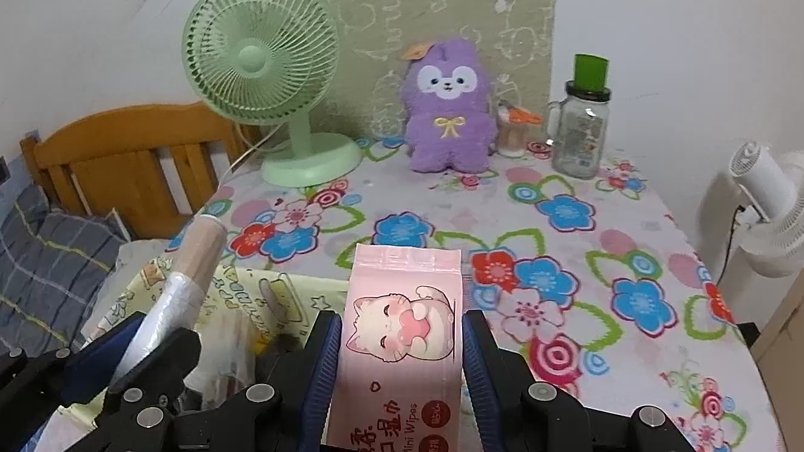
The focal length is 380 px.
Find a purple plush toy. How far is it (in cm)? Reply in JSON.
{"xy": [451, 129], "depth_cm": 52.7}
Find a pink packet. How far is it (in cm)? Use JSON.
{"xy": [401, 355], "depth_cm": 11.1}
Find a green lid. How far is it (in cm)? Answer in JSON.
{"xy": [589, 69], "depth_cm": 44.5}
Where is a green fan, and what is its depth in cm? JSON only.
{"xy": [262, 36], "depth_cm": 38.5}
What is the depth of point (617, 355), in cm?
27.9
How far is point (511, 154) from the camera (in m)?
0.594
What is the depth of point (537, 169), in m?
0.555
